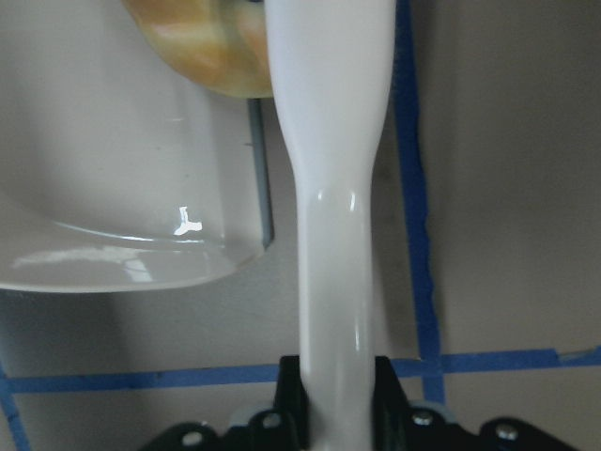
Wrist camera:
Operator: At what distance from the camera does the spot at pixel (104, 232) appear? Roughly is fine.
Robot: 213 millimeters
Operator: At what distance from the camera does the spot at pixel (267, 85) appear? Roughly is fine.
Robot: 145 millimeters
Operator: At what distance from the camera does the spot at pixel (311, 143) appear? Roughly is fine.
Robot: 122 millimeters
Operator: At what distance from the camera does the spot at pixel (369, 144) appear? Roughly is fine.
Robot: 124 millimeters
Operator: At what distance from the camera does the spot at pixel (550, 436) appear? Roughly is fine.
Robot: 103 millimeters
Operator: At what distance from the camera does the spot at pixel (301, 403) appear? Roughly is fine.
Robot: 130 millimeters
Operator: What is the depth value of the spot at pixel (553, 38)? Roughly is fine.
Robot: 164 millimeters
